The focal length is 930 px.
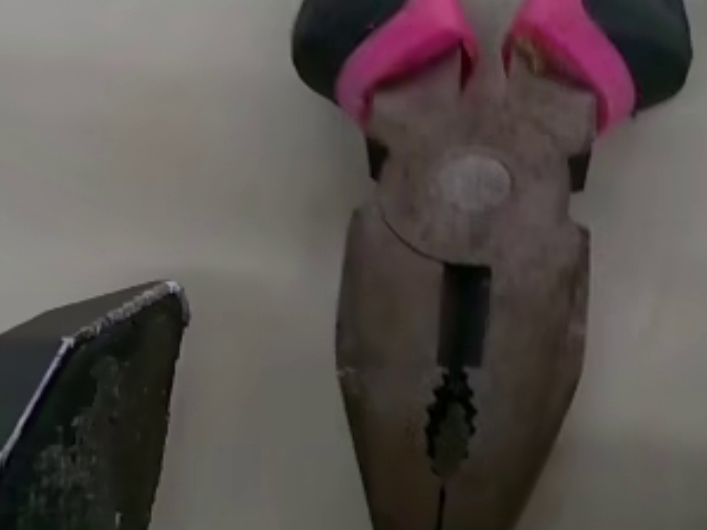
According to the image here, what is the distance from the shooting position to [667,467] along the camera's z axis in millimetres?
96

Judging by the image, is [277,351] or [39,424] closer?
[39,424]

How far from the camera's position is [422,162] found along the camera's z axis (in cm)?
9.6

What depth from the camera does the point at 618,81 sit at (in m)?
0.104

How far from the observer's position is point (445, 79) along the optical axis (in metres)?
0.104

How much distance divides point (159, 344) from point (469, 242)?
0.032 m

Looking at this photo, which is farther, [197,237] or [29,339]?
[197,237]

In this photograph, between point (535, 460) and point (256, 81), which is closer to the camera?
point (535, 460)

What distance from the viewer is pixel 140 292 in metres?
0.095

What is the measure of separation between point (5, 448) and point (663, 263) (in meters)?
0.074

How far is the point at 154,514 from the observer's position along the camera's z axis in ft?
0.319

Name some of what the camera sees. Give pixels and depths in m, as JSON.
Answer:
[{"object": "pliers", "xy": [474, 164], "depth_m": 0.095}]

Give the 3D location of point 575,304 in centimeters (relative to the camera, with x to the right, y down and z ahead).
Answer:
(2.2, 0.4, 8.9)

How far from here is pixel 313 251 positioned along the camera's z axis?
4.44 inches

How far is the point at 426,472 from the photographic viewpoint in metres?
0.085

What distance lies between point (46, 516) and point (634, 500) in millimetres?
59

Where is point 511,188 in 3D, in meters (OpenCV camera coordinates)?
(0.016, -0.008, 0.093)

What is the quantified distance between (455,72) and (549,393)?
39 mm
